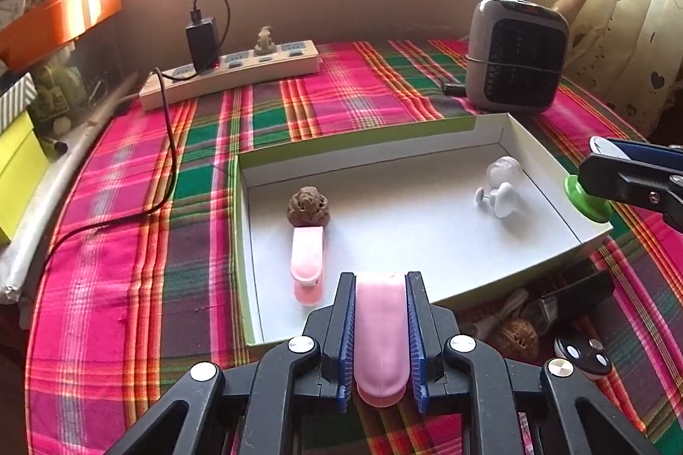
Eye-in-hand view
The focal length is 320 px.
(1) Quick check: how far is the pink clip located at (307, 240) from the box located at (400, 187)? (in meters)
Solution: 0.093 m
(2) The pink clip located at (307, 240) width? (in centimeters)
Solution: 1.8 cm
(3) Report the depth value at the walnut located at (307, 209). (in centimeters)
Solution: 19.7 cm
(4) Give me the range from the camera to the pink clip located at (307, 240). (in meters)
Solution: 0.183 m
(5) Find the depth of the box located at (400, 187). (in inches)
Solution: 9.8 in
